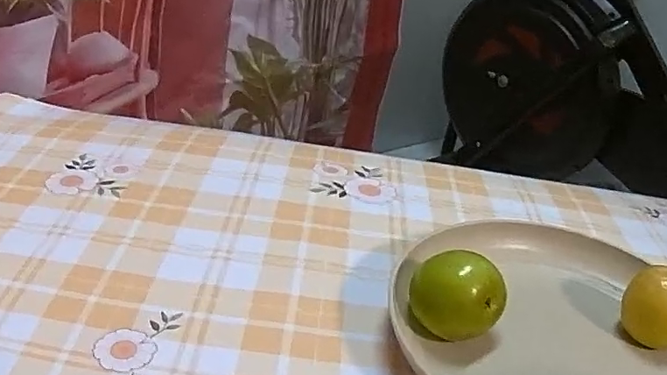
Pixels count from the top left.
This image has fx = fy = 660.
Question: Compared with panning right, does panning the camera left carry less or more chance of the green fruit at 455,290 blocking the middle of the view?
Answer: Less.

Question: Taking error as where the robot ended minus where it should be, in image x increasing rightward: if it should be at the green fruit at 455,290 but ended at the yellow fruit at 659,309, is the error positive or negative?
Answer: Positive.

